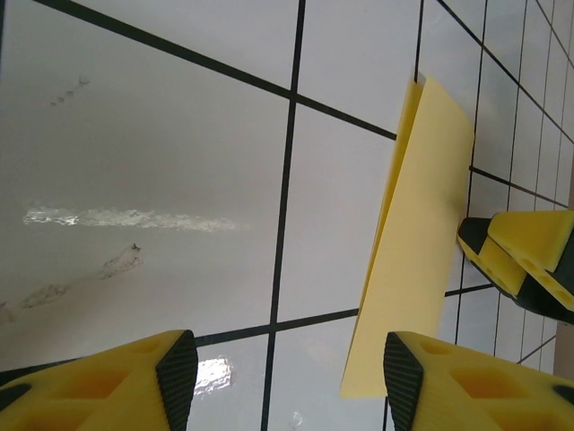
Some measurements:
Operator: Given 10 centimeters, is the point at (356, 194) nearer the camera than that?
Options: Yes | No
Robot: No
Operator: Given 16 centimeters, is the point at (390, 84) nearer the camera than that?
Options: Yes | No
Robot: No
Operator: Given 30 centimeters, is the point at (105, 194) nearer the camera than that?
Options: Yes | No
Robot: Yes
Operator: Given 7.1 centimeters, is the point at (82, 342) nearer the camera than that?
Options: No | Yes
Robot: No
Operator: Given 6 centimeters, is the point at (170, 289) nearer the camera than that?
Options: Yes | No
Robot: No
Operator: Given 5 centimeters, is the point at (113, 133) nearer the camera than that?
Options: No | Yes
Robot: No
